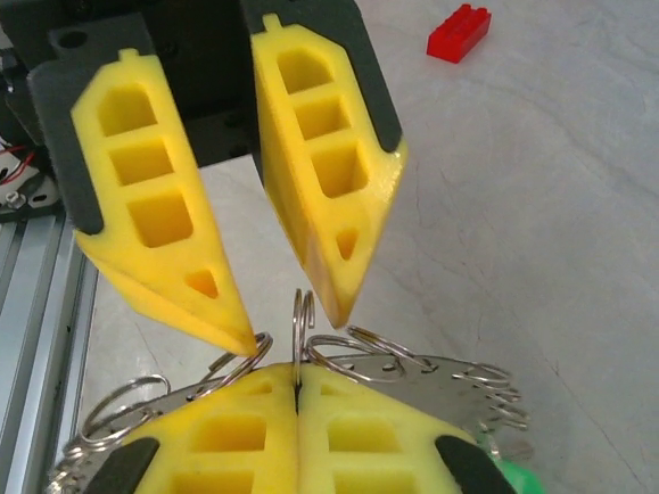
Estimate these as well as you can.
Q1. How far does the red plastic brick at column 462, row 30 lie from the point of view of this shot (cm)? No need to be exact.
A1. Approximately 40 cm.

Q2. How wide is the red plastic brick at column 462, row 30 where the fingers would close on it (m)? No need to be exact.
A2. 0.03 m or so.

